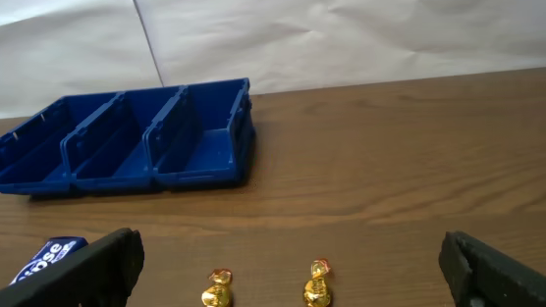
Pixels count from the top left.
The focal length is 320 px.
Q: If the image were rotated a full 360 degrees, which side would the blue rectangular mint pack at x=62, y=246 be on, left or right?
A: left
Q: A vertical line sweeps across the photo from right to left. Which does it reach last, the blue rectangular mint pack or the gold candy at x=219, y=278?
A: the blue rectangular mint pack
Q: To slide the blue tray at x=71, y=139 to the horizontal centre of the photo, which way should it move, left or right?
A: right
